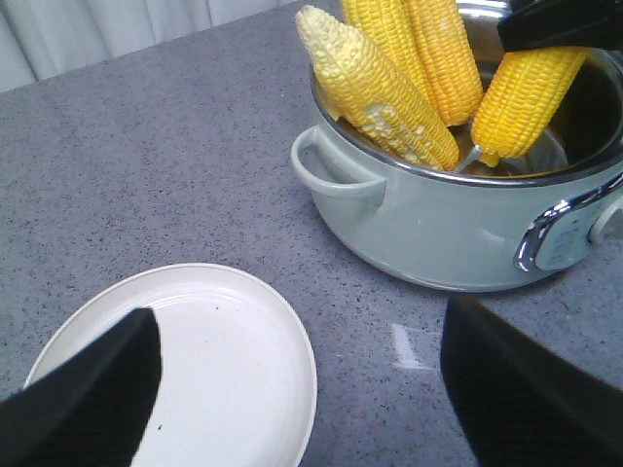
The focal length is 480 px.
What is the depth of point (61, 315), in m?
0.392
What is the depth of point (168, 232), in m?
0.448
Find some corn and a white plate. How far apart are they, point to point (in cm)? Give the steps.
Corn: at (371, 91), depth: about 30.4 cm
White plate: at (235, 406), depth: about 33.3 cm
Difference across the image: about 22.8 cm
Depth difference = 33.3 - 30.4 = 2.9 cm
Distance = sqrt(difference across the image^2 + depth difference^2) = sqrt(22.8^2 + 2.9^2) = 23.0 cm
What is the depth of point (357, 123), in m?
0.327
